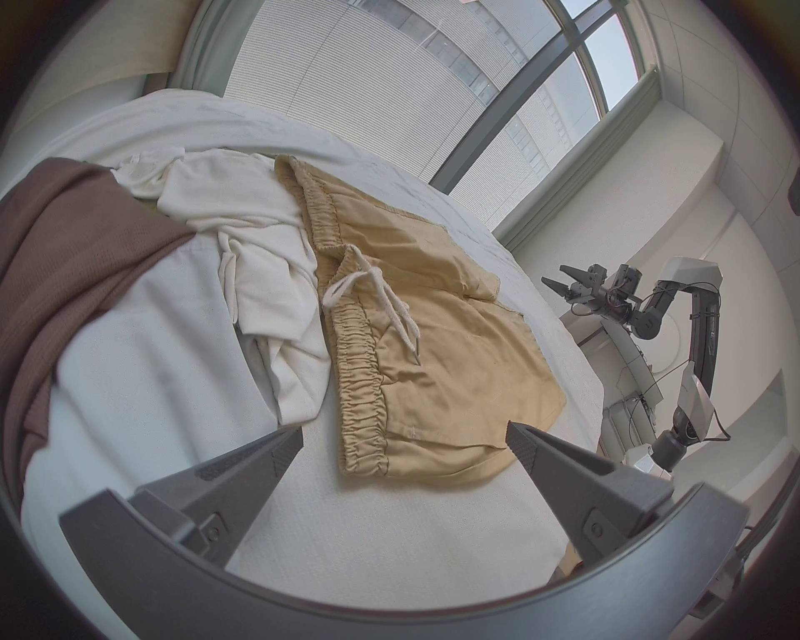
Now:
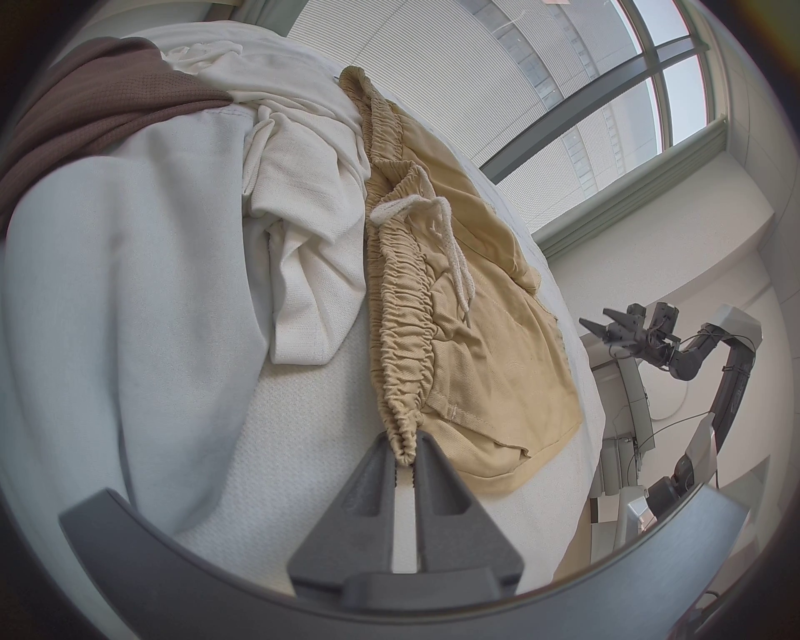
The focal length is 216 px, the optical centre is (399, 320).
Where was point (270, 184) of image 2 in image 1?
[248, 313]
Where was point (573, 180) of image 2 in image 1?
[523, 167]
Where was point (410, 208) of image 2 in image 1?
[353, 283]
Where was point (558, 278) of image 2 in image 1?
[528, 264]
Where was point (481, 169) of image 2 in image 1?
[432, 182]
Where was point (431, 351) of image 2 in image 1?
[381, 394]
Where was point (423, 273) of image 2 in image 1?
[369, 335]
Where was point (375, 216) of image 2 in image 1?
[326, 302]
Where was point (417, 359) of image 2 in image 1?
[369, 402]
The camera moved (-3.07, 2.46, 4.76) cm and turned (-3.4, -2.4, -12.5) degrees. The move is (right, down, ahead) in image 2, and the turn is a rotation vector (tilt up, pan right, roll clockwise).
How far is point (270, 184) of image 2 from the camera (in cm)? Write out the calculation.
Match in image 1: (248, 313)
Lens distortion: too large to triangulate
Depth ≈ 7.1 cm
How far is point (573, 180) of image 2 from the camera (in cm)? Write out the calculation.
Match in image 1: (523, 167)
Lens distortion: too large to triangulate
Depth ≈ 113.2 cm
